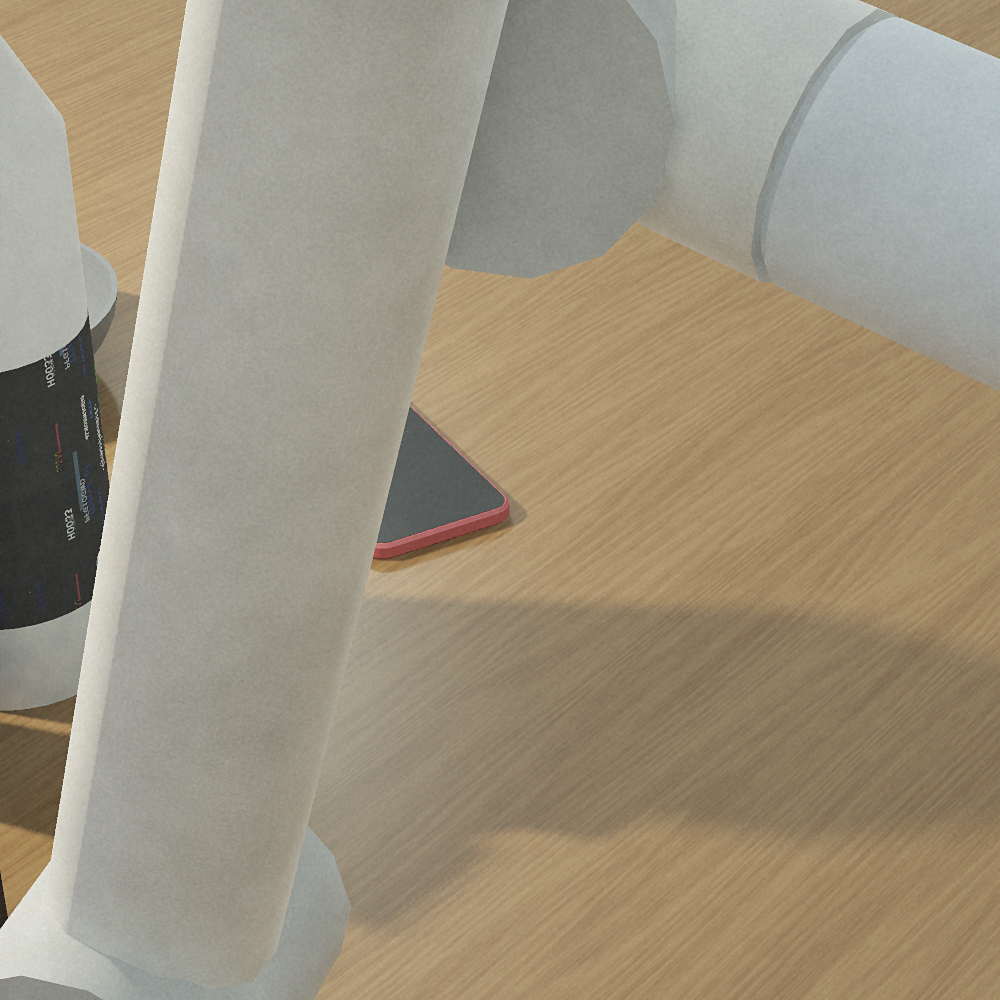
Distance from camera: which is greater, pixel (125,2) or pixel (148,194)? -> pixel (125,2)
Distance from camera: which is greater, pixel (460,453) or pixel (57,534)? -> pixel (460,453)
Distance from camera: which is greater, pixel (913,50) or pixel (481,526)? -> pixel (481,526)
Let me know the depth of pixel (91,508). Answer in cm. -> 98.6
distance from pixel (148,194) to pixel (481,526)? Answer in cm. -> 39.7
how far pixel (57,534) from pixel (125,2)
Answer in cm. -> 76.3
